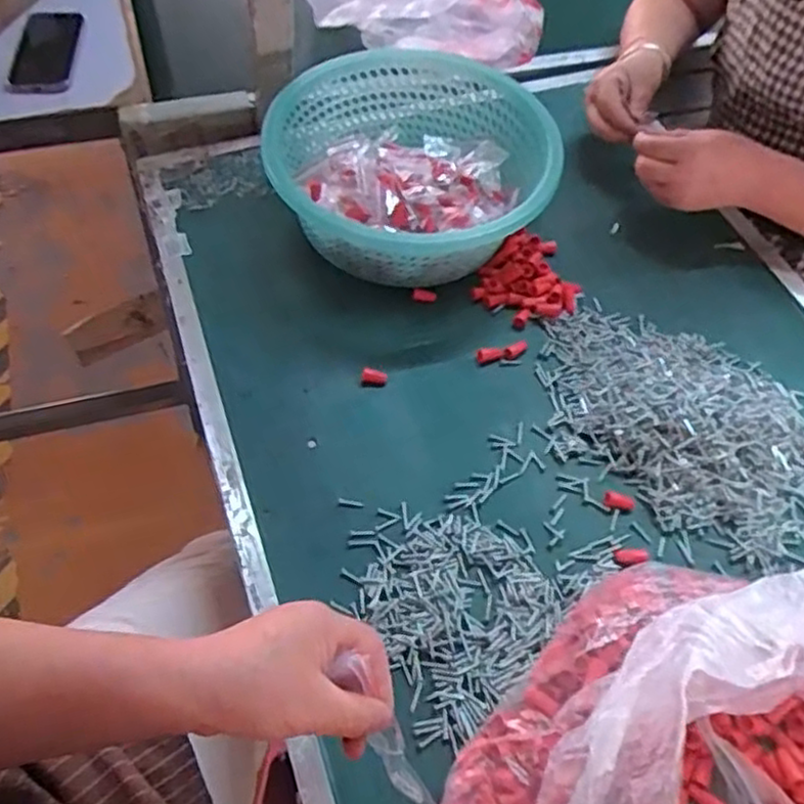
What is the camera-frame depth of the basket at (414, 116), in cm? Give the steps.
Edge pixels: (262, 164), (564, 164)
Actual span across the line of sight ≈ 30.7 cm
Span in the image = 564 − 262 = 302 px
Focal length ≈ 720 px
Depth = focal length × actual span / span in the image = 720 × 30.7 / 302 = 73.2 cm
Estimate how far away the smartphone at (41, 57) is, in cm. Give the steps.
Edge pixels: (54, 12), (35, 93)
Actual span across the line of sight ≈ 10.0 cm
Span in the image = √((54 − 35)² + (93 − 12)²) = 83 px
Depth = focal length × actual span / span in the image = 720 × 10.0 / 83 = 86.7 cm
